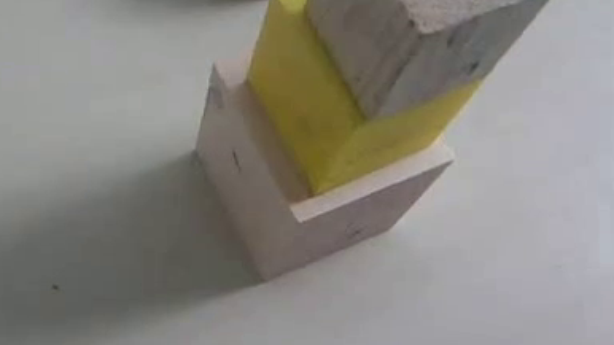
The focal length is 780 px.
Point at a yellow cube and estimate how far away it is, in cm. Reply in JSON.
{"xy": [333, 142], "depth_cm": 29.0}
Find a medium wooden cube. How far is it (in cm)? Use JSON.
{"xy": [422, 0], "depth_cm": 22.7}
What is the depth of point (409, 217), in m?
0.42
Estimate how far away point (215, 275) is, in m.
0.39
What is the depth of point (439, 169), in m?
0.35
